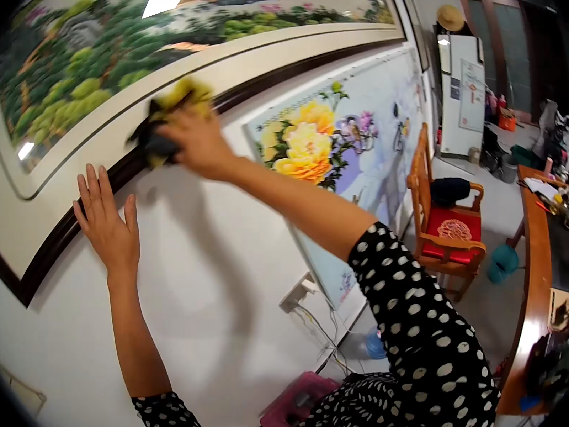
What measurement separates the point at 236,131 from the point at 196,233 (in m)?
0.254

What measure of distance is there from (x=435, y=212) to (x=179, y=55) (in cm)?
163.0

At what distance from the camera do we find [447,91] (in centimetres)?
184.3

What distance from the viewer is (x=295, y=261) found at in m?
0.740

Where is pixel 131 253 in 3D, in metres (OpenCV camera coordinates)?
(-0.225, 0.062, 0.261)

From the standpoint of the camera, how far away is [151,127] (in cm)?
27.9

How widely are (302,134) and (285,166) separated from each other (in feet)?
0.362

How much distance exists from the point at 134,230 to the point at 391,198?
4.477 feet

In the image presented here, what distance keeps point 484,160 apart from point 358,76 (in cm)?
243.4

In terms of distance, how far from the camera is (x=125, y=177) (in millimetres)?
283

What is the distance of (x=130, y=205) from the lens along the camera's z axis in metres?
0.266

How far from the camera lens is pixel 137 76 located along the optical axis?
262 mm

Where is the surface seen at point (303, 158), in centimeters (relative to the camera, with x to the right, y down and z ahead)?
(5.5, -15.6, 61.3)

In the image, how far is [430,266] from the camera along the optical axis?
1160 millimetres

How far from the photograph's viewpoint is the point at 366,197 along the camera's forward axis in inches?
38.42

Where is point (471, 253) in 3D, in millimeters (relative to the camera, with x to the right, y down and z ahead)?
(1020, 240, 850)

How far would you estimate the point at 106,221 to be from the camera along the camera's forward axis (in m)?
0.234
